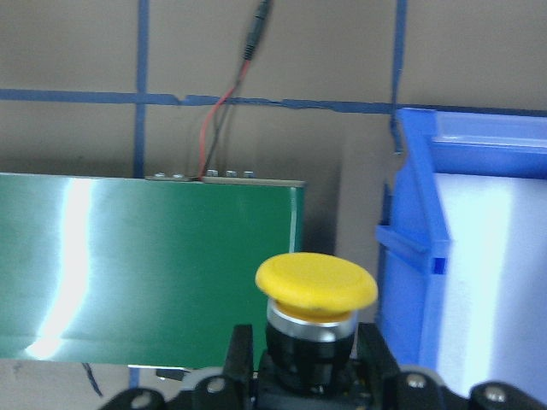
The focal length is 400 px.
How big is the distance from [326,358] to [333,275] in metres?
0.027

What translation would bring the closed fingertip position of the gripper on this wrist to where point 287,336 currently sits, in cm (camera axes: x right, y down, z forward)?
(-0.8, -1.5, -3.2)

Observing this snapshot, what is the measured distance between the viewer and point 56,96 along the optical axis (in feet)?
1.224

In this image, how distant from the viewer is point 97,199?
31.2 cm

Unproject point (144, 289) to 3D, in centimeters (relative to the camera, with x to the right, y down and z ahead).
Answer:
(-10.5, 6.7, 31.8)

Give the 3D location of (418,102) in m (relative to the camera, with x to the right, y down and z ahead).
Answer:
(0.134, -0.096, 0.371)

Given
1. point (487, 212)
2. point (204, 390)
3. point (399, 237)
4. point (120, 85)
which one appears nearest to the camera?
point (204, 390)

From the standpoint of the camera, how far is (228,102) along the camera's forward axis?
37.2 centimetres

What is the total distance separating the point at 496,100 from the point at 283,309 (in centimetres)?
34.1

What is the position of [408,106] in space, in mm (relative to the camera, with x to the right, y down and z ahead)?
(125, -92, 371)

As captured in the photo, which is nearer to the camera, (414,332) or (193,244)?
(414,332)

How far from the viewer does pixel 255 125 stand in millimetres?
374

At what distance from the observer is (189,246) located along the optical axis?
0.315 metres

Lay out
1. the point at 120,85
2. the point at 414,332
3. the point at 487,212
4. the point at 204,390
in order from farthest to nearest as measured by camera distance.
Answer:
the point at 120,85
the point at 487,212
the point at 414,332
the point at 204,390

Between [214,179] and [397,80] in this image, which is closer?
[214,179]

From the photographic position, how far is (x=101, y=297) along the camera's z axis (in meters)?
0.318

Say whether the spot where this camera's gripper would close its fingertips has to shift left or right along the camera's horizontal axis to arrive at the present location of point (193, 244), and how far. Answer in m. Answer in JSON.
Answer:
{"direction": "left", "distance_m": 0.076}

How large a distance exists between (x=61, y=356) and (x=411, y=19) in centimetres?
42.2

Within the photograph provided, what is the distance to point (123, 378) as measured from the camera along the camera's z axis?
1.301ft

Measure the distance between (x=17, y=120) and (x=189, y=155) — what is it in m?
0.166

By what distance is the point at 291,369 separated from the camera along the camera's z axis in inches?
4.81

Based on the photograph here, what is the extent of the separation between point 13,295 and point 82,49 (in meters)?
0.225

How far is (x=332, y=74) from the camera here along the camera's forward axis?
369 mm

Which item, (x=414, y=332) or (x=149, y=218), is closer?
(x=414, y=332)

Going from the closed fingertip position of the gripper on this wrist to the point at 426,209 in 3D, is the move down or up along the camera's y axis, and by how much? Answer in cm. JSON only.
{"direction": "up", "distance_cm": 5.5}

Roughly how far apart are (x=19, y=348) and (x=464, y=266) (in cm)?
38.3

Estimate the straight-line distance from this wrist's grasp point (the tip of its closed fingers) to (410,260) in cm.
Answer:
14.9
